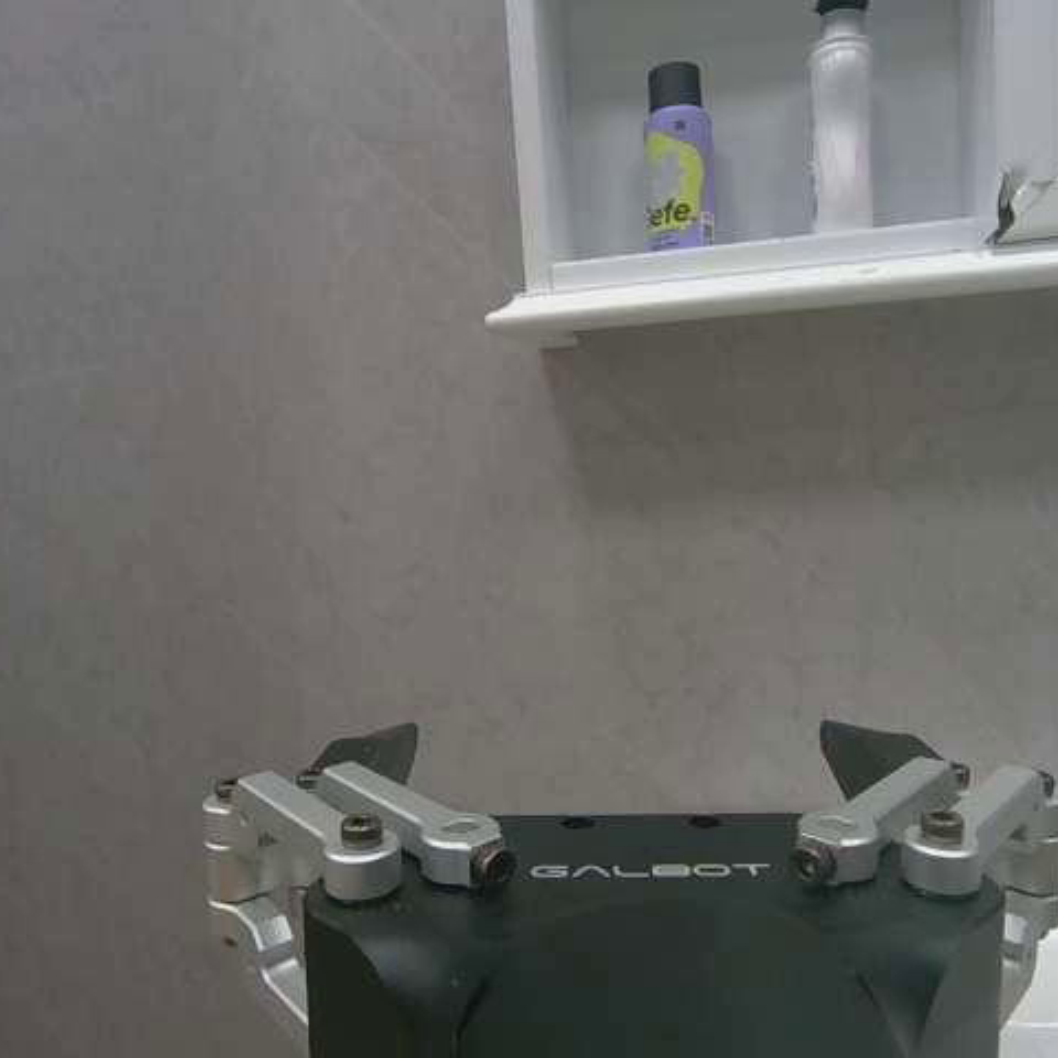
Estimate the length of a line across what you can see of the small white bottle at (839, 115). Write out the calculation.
True span ~ 3.5 cm
Opposite edges: (812, 115), (872, 115)
Span in the image = 872 - 812 = 60 px
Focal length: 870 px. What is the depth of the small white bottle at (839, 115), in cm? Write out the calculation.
Depth = focal length * true span / span in the image = 870 * 3.5 / 60 = 50.8 cm
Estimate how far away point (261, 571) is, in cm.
71.2
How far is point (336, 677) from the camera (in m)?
0.712
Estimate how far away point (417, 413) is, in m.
0.666
